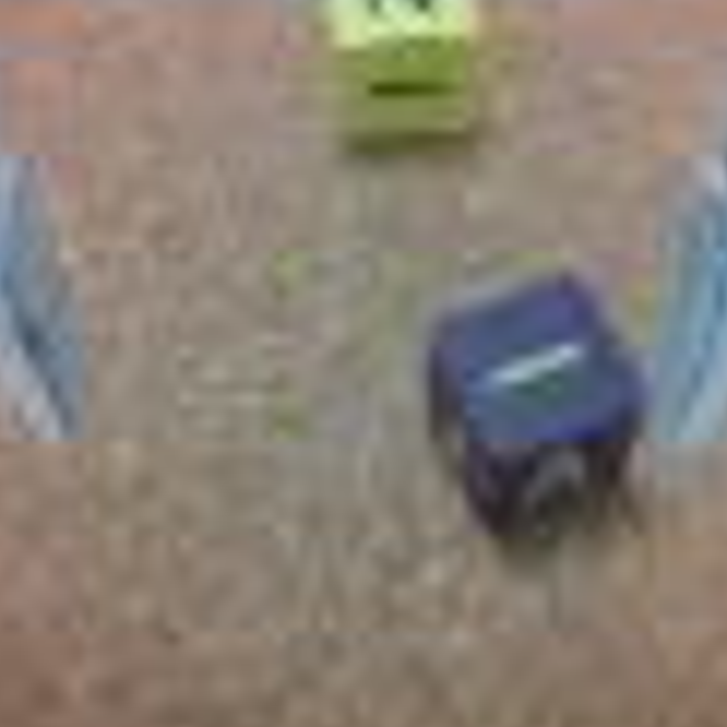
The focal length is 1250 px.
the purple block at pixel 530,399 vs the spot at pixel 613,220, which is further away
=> the spot at pixel 613,220
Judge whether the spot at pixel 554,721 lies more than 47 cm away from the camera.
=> no
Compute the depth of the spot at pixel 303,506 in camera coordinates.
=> about 27.1 cm
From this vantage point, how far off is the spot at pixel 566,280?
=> about 25.4 cm
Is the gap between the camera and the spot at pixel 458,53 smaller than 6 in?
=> no
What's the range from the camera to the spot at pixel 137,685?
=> about 25.3 cm
